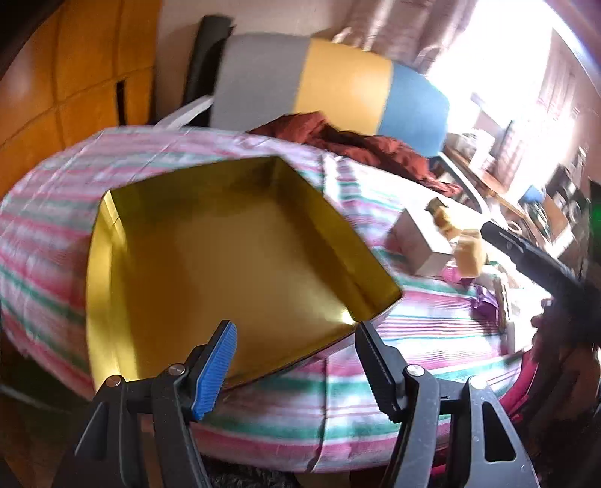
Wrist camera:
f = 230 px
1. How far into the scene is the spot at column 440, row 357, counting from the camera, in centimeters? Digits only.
21.8
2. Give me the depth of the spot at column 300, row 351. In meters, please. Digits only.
0.207
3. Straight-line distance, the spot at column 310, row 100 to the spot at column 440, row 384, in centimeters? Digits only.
106.1
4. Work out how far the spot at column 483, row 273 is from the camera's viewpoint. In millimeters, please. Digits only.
322
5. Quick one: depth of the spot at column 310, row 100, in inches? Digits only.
32.3
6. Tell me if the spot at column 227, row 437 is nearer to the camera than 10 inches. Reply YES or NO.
YES
